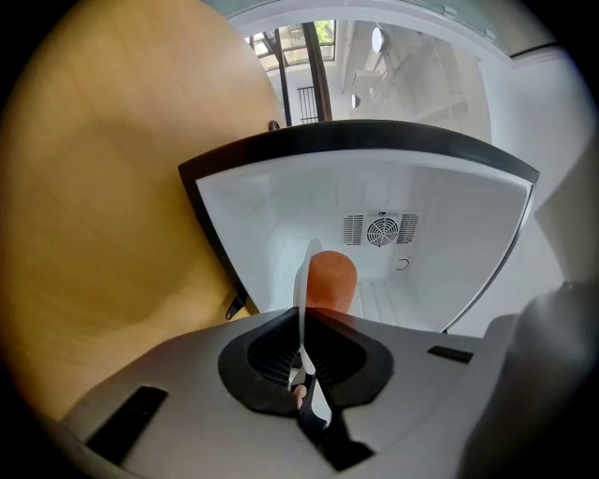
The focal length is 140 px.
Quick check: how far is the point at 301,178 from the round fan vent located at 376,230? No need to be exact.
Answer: 23 cm
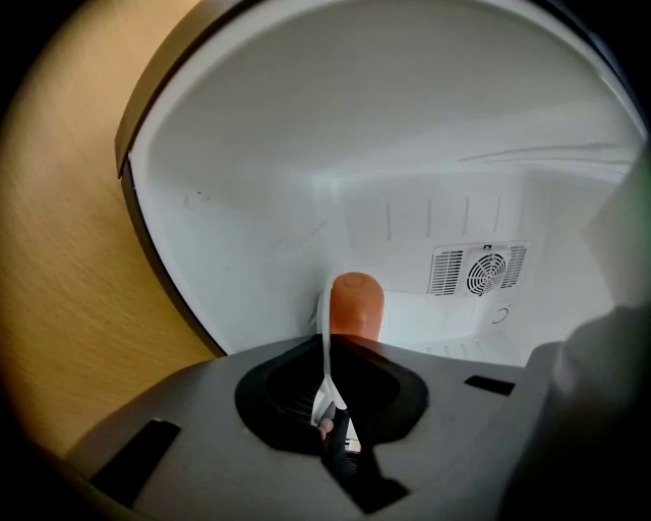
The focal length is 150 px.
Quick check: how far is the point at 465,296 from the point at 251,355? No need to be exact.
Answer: 34 cm
